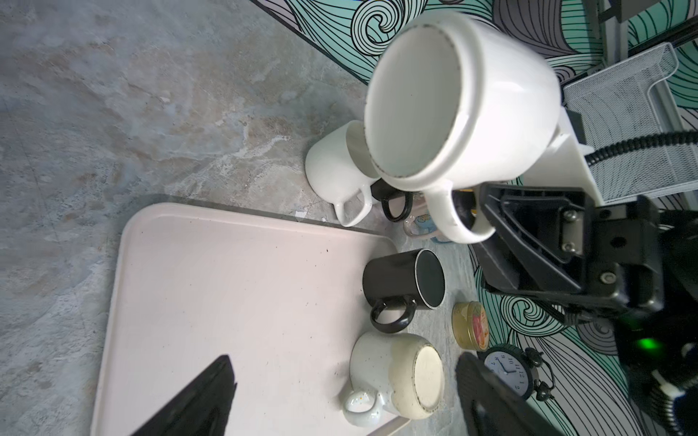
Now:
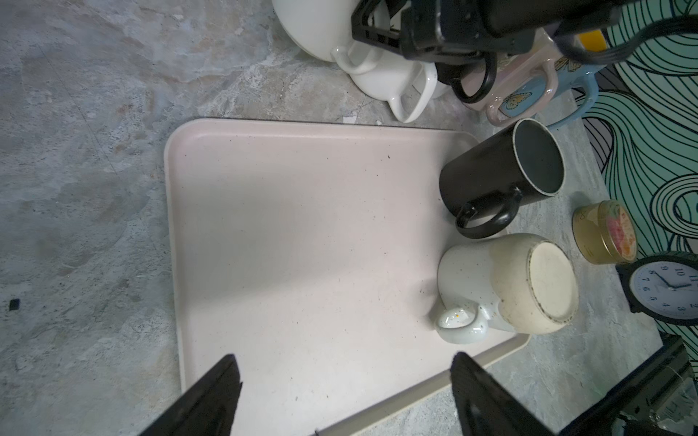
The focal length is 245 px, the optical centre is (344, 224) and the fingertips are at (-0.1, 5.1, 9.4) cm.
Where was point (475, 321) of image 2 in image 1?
[373, 407]
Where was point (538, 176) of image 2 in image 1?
[428, 294]
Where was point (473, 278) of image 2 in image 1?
[376, 368]
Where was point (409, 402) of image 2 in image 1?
out of view
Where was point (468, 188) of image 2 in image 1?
[382, 288]
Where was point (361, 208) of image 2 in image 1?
[298, 295]
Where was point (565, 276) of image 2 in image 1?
[437, 373]
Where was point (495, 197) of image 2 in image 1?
[400, 300]
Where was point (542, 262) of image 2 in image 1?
[424, 362]
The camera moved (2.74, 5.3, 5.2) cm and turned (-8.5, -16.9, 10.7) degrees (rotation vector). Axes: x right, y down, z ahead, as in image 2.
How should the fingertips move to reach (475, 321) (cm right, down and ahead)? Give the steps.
In image 1: (373, 407)
Lens distortion: small, but non-square pixels can throw off triangulation
Depth ≈ 22.3 cm
Right of the camera ≈ 12.0 cm
Down from the camera ≈ 8.2 cm
From the fingertips = (right, down, depth) - fingertips = (12.0, 8.2, 22.3) - (-0.1, 5.1, 9.4) = (12.1, 3.1, 12.9) cm
Between the fingers? no
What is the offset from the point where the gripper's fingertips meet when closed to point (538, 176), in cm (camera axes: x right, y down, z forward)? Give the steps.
In image 1: (428, 294)
Lens distortion: small, but non-square pixels can throw off triangulation
Depth ≈ 23.6 cm
Right of the camera ≈ 18.8 cm
Down from the camera ≈ -4.4 cm
From the fingertips = (right, down, depth) - fingertips = (18.8, -4.4, 23.6) - (-0.1, 5.1, 9.4) = (18.9, -9.5, 14.2) cm
Between the fingers? no
